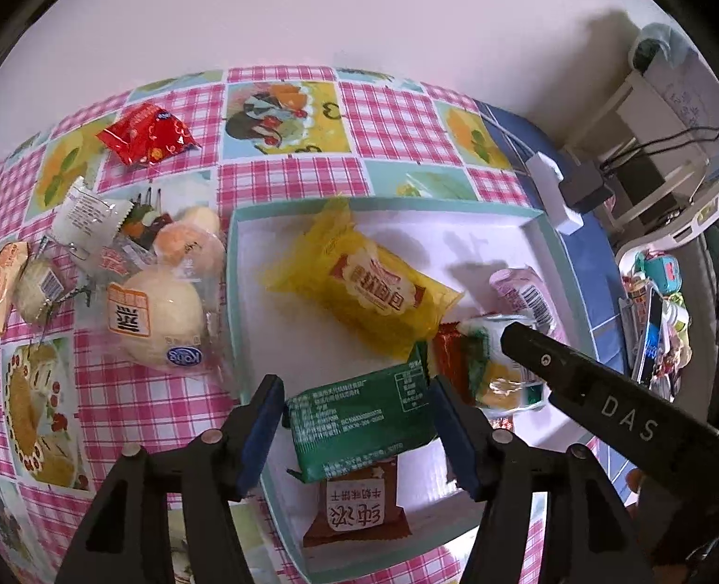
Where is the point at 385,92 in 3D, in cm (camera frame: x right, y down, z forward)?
(3.2, -24.0, 28.4)

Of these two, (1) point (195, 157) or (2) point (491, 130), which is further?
(2) point (491, 130)

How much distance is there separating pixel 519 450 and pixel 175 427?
0.579 feet

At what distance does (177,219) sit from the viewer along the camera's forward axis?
0.179 meters

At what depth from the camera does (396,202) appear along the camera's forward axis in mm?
203

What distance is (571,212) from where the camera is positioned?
0.282 meters

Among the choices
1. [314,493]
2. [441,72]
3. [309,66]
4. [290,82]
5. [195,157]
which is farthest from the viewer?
[441,72]

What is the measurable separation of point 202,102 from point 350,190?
188 mm

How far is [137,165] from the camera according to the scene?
18.2 cm

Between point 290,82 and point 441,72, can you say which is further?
point 441,72

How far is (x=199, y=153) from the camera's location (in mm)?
201

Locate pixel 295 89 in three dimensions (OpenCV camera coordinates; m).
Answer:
(-0.067, -0.218, 0.246)

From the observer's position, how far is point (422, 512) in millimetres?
149

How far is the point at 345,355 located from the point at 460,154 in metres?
0.262

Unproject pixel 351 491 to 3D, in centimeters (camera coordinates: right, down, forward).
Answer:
(-0.4, 10.4, 12.5)

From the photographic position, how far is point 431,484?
158mm

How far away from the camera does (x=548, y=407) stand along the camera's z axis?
0.664 ft

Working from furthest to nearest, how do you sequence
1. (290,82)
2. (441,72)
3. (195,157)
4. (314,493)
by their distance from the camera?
(441,72) > (290,82) > (195,157) > (314,493)

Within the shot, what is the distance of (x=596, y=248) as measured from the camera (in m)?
0.330

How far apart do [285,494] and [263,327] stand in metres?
0.103

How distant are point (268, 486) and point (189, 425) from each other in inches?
2.42

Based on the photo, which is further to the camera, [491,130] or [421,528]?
[491,130]

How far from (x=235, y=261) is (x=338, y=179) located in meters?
0.116
